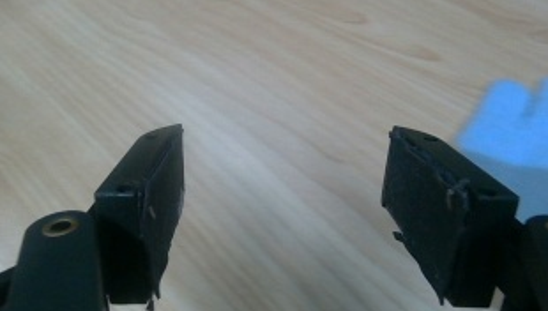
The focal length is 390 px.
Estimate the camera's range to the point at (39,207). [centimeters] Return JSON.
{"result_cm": 17.4}

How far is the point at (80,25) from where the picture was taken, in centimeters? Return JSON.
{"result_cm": 23.6}

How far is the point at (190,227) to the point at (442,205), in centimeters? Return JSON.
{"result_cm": 12.0}

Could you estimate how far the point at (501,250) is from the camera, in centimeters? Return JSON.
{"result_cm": 7.4}

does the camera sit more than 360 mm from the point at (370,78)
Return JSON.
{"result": false}

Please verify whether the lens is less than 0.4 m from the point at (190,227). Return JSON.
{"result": true}

